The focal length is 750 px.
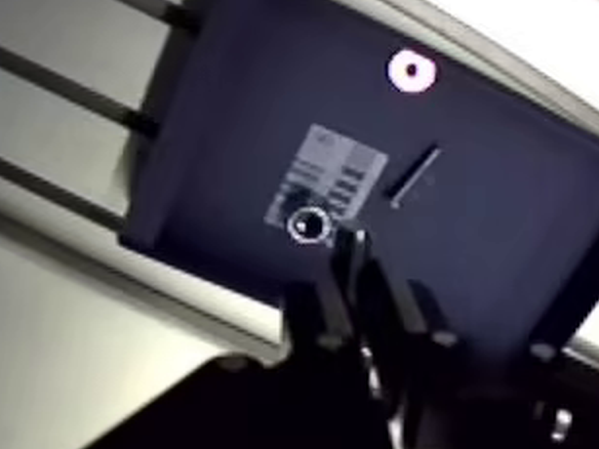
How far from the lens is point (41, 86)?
0.31 metres

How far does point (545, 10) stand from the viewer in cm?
29.5

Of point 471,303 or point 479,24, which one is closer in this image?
point 479,24

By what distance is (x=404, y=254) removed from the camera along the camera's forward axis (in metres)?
0.34

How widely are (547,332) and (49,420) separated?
0.26 metres

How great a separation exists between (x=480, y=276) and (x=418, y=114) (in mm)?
87

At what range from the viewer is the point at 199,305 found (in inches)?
14.11

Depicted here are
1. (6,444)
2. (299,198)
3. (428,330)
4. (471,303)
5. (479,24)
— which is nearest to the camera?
(428,330)

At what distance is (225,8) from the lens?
10.37 inches

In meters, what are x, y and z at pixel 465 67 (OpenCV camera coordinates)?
(0.069, -0.064, 0.299)

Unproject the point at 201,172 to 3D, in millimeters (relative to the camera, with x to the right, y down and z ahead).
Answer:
(-42, -22, 320)

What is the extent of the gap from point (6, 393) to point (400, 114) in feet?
0.81

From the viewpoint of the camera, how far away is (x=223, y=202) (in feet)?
1.07

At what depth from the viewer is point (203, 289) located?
354 millimetres

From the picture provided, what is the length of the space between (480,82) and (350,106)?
5.5cm

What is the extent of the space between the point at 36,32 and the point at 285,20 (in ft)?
0.34

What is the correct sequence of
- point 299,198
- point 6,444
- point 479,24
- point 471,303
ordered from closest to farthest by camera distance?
point 479,24 < point 299,198 < point 471,303 < point 6,444

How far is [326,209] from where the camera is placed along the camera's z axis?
0.33 m

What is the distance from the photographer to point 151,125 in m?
0.32

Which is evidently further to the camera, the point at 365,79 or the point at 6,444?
the point at 6,444

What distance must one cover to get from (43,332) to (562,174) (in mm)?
258

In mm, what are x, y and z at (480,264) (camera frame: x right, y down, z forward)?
(85, 19, 344)

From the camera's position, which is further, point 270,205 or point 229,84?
point 270,205
